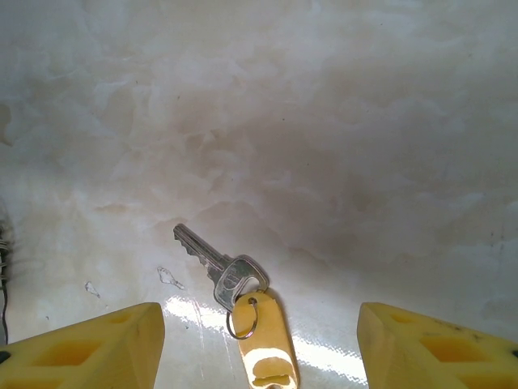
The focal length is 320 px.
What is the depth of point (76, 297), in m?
0.179
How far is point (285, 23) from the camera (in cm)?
13.4
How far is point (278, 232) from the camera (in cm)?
13.7
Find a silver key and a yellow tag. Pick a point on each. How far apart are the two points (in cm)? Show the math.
Silver key: at (229, 273), depth ≈ 14.4 cm
Yellow tag: at (267, 352), depth ≈ 13.5 cm
Gap across the image ≈ 3.6 cm
Depth gap = 14.4 − 13.5 = 0.9 cm
Distance = √(gap across the image² + depth gap²) = √(3.6² + 0.9²) = 3.7 cm
